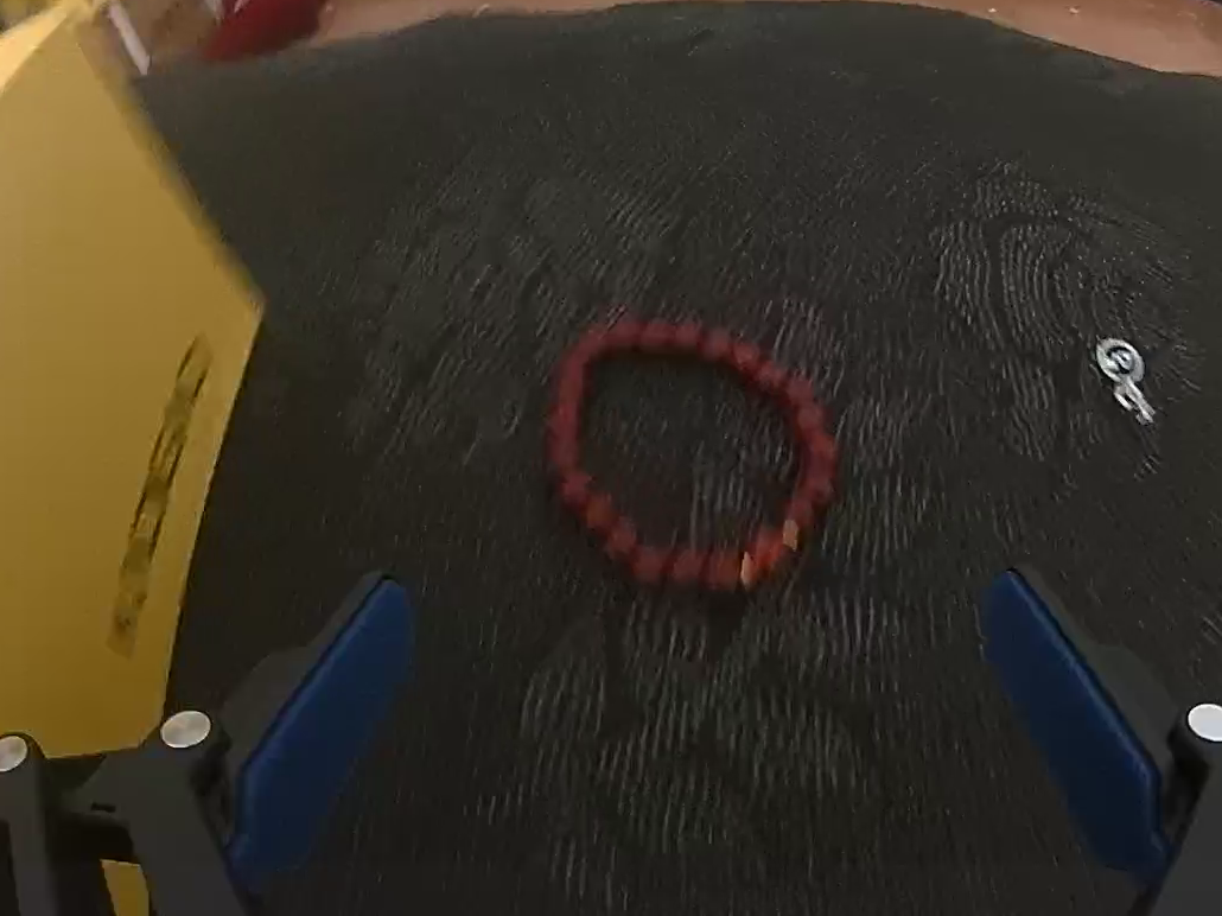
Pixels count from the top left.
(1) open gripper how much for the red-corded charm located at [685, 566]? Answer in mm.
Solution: Around 63mm across.
